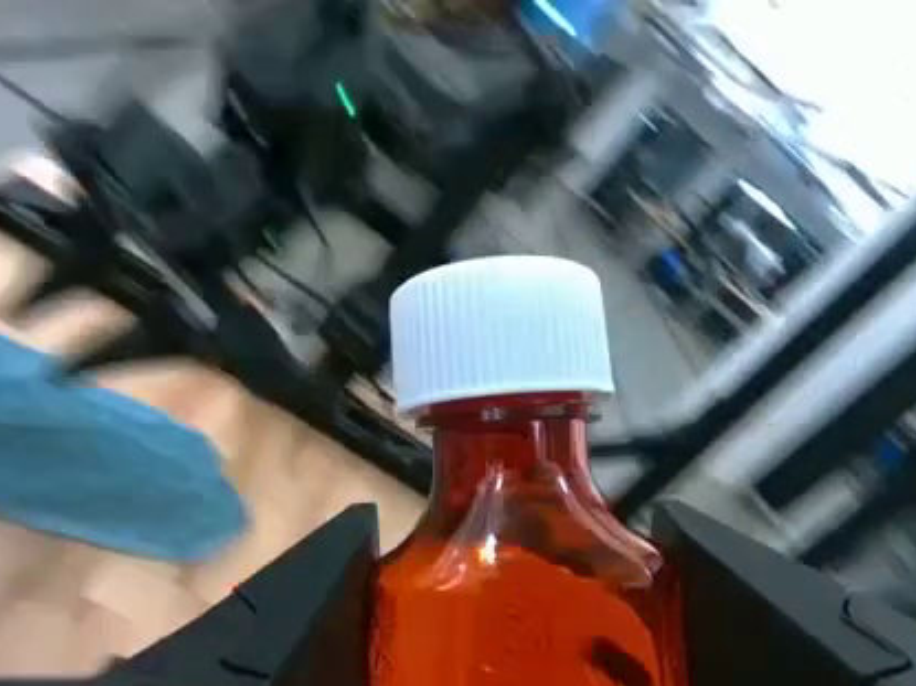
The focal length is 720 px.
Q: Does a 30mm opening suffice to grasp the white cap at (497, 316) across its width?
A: yes
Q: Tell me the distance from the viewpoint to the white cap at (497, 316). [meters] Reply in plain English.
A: The white cap at (497, 316) is at a depth of 0.09m.
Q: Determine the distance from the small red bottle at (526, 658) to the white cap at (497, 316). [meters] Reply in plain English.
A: The actual distance between the small red bottle at (526, 658) and the white cap at (497, 316) is close to 0.04m.
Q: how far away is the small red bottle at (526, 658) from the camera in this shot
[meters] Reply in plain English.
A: In this image, the depth of the small red bottle at (526, 658) is roughly 0.08m.
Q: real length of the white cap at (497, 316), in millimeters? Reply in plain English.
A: The estimate for the length of the white cap at (497, 316) is 28mm.
